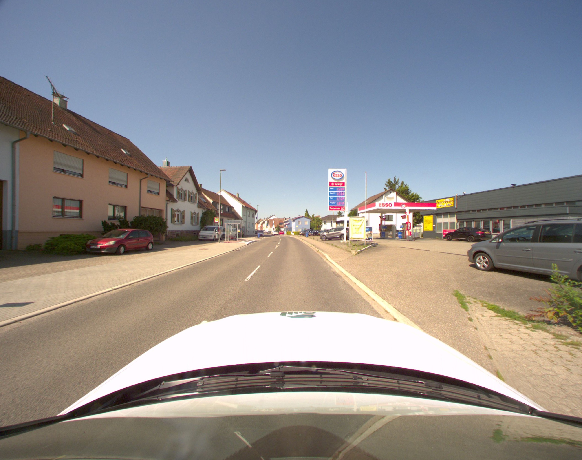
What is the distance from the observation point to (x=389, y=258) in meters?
10.6

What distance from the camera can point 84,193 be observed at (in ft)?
50.9

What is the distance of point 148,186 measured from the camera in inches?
852

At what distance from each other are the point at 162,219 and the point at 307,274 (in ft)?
57.5

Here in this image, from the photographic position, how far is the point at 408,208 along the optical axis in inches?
1083

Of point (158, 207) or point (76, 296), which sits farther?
point (158, 207)

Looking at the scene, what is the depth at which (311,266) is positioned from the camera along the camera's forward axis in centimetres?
892

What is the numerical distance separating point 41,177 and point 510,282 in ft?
74.0

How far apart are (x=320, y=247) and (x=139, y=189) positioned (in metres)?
17.7

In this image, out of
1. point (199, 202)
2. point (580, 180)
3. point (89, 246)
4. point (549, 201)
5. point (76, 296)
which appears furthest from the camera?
point (199, 202)

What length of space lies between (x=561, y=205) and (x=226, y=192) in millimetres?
50608

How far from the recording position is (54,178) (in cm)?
1368

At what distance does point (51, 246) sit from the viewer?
11.4 m

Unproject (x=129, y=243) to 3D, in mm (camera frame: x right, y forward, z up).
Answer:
(-9937, 13073, -877)

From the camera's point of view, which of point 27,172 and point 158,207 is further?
point 158,207

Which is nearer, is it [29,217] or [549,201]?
[29,217]

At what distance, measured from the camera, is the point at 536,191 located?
21921 millimetres

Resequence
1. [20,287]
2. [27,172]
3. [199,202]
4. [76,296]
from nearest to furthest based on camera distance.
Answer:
[76,296], [20,287], [27,172], [199,202]

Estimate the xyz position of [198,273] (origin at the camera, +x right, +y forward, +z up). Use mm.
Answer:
(-3533, 7967, -1599)

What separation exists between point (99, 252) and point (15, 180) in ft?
19.8

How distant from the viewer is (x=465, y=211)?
2964cm

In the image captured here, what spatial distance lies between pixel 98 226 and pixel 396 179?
64.6 m

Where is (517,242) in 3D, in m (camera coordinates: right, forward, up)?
(6.50, 6.37, -0.40)
